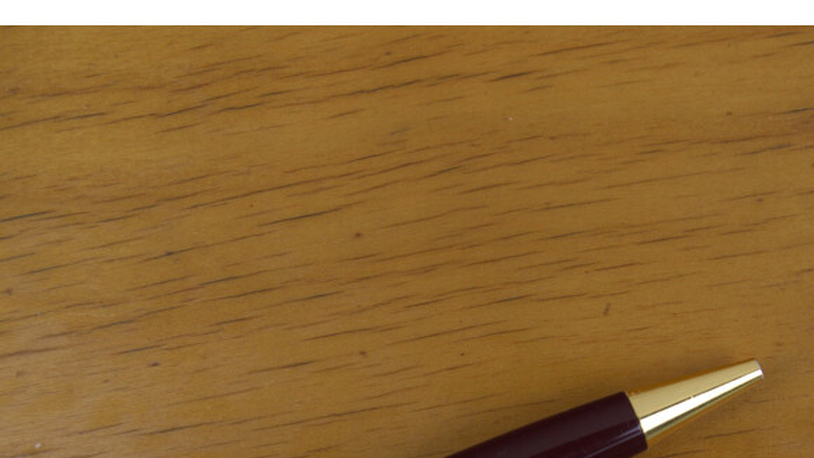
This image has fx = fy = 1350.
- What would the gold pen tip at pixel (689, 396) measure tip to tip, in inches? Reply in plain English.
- The actual length of the gold pen tip at pixel (689, 396) is close to 0.7 inches.
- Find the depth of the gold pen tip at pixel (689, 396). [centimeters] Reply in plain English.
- Seen from the camera, the gold pen tip at pixel (689, 396) lies at a depth of 16.9 centimeters.
